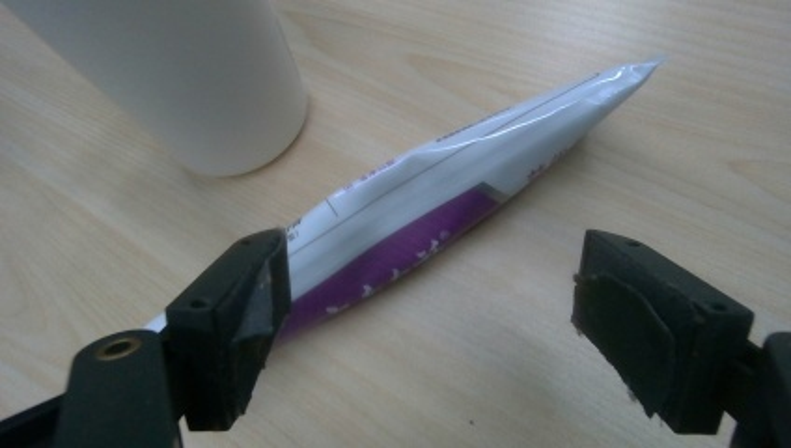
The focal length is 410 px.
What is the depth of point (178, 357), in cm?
6.6
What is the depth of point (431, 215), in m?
0.141
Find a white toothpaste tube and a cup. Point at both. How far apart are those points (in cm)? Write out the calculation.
White toothpaste tube: pixel (394, 217), depth ≈ 13.9 cm
Cup: pixel (187, 60), depth ≈ 13.3 cm
Gap in the image plane ≈ 8.6 cm
Depth gap = 13.9 - 13.3 = 0.6 cm
Distance = √(gap in the image plane² + depth gap²) = √(8.6² + 0.6²) = 8.6 cm
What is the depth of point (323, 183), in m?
0.181
